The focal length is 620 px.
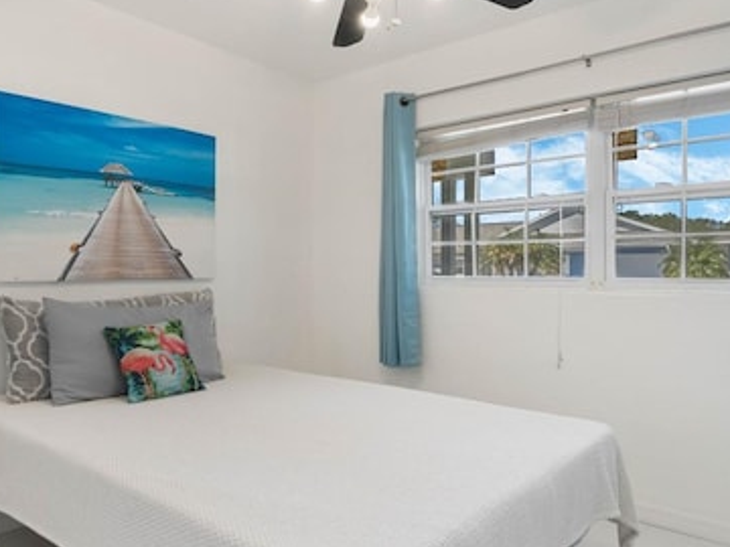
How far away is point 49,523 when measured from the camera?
5.95 ft

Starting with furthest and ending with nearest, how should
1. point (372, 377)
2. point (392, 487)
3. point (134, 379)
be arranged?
point (372, 377) > point (134, 379) > point (392, 487)

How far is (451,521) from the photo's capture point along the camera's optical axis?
144cm

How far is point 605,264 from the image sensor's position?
10.4 feet

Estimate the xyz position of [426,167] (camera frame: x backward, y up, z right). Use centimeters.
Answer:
(-381, 64, 36)

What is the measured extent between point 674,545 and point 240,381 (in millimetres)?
1963

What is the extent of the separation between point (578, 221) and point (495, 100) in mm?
772

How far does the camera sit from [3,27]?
2.51 metres

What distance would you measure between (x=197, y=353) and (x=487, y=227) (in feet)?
5.78

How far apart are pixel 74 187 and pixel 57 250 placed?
302 millimetres

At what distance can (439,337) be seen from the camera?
3578mm

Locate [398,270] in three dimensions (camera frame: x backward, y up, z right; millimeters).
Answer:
(-3545, 18, 173)

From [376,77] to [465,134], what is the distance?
715 millimetres

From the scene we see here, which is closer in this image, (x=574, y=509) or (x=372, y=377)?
(x=574, y=509)

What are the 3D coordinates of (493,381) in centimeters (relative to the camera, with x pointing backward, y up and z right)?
(-339, -58, 67)

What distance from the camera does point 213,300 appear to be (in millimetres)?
3428

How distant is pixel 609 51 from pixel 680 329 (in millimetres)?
1309

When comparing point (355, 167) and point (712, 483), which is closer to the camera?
point (712, 483)

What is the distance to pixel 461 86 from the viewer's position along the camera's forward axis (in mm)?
3452

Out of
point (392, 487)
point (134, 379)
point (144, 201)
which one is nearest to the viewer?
point (392, 487)

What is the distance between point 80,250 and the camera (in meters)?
2.77

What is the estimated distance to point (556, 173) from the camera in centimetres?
335

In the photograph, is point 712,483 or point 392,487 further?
point 712,483
